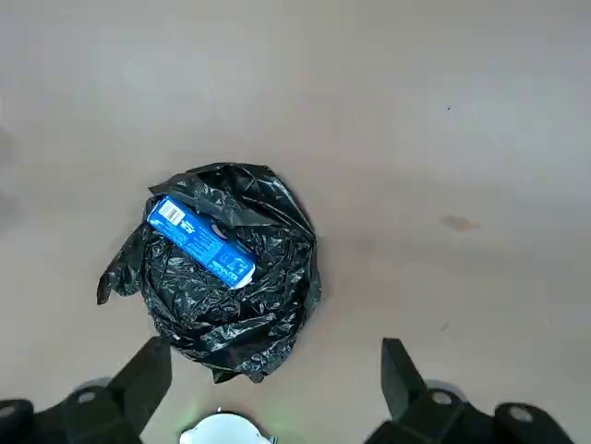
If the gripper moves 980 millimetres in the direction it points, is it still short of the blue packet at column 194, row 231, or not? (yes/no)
No.
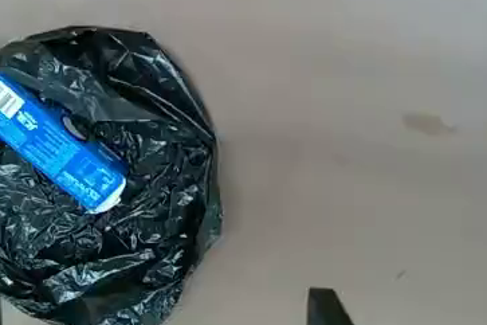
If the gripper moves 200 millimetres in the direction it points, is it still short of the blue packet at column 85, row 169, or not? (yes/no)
Yes.
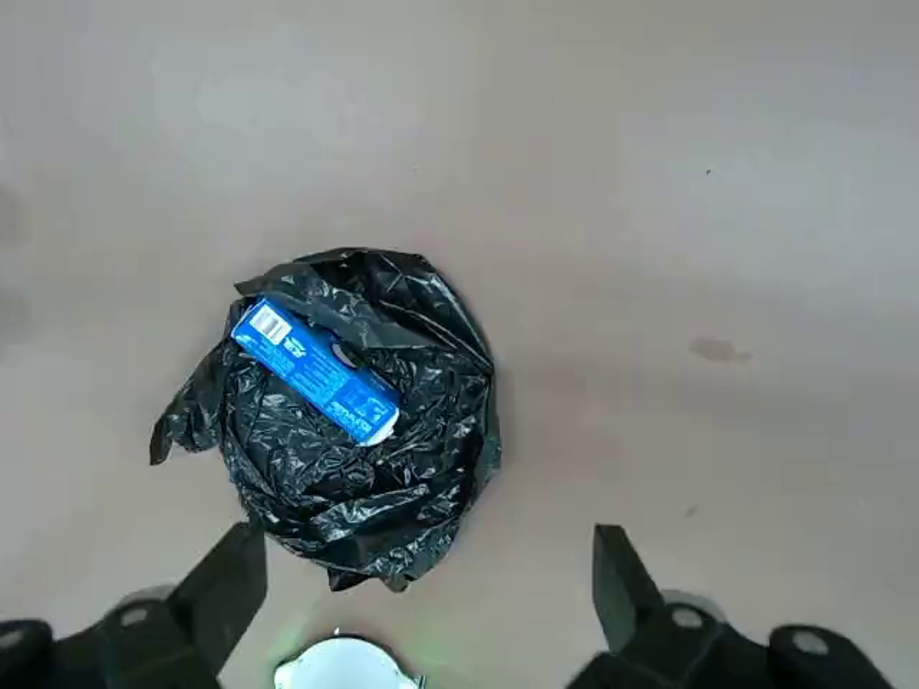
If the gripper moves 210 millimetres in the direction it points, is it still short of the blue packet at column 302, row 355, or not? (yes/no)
Yes.
